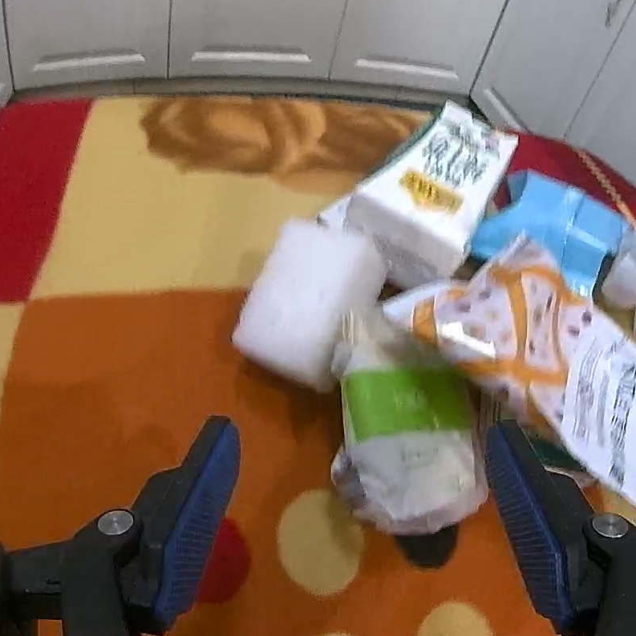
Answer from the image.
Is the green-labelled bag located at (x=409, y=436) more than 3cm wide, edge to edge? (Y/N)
Y

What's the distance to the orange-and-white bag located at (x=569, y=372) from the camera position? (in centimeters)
18.0

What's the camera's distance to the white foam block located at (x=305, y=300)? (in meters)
0.180

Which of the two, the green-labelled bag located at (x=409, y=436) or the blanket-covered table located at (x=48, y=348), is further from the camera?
blanket-covered table

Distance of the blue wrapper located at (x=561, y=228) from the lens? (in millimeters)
222

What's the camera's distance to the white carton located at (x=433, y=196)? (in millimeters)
197

